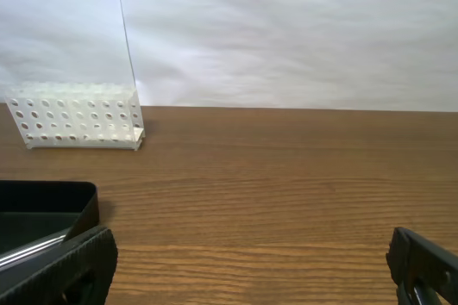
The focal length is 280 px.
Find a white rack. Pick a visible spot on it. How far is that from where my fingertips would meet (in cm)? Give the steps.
Where the fingertips would meet: pixel (252, 244), depth ≈ 9.9 cm
White rack: pixel (69, 115), depth ≈ 43.3 cm
Forward = object depth − fingertip depth = 43.3 − 9.9 = 33.4 cm
Right of the fingertips ≈ -28.1 cm
Down from the fingertips ≈ -9.7 cm
Total distance = √(forward² + right² + down²) = √(33.4² + (-28.1)² + (-9.7)²) = 44.7 cm
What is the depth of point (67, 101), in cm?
42.1
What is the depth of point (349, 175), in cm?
43.2
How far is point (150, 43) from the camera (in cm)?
55.6
